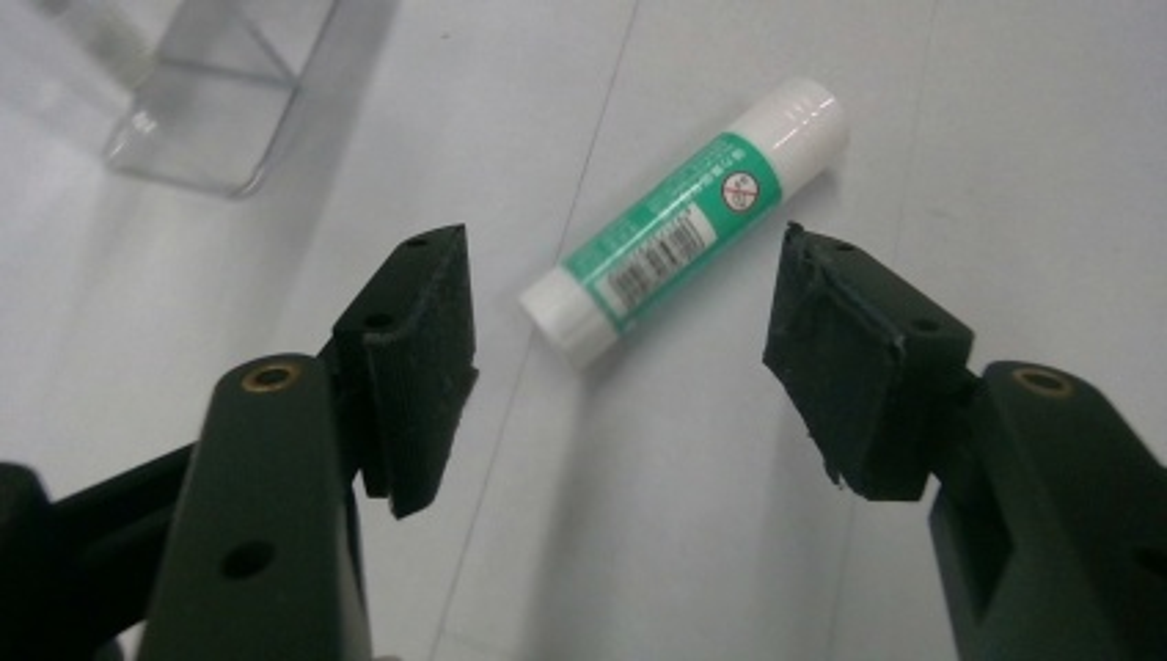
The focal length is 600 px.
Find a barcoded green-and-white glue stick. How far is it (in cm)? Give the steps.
Location: (584, 304)
Endpoints: (548, 334), (834, 102)
Apparent span = √((834 − 548)² + (334 − 102)²) = 368 px
Actual span ≈ 9.4 cm
Distance from the camera = focal length × actual span ÷ apparent span = 600 × 9.4 ÷ 368 = 15.3 cm
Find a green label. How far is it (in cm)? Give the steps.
Location: (714, 196)
Endpoints: (592, 296), (761, 156)
Apparent span = √((761 − 592)² + (296 − 156)²) = 219 px
Actual span ≈ 5.6 cm
Distance from the camera = focal length × actual span ÷ apparent span = 600 × 5.6 ÷ 219 = 15.3 cm
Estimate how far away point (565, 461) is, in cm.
15.8
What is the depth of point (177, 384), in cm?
17.4
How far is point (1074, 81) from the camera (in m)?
0.175
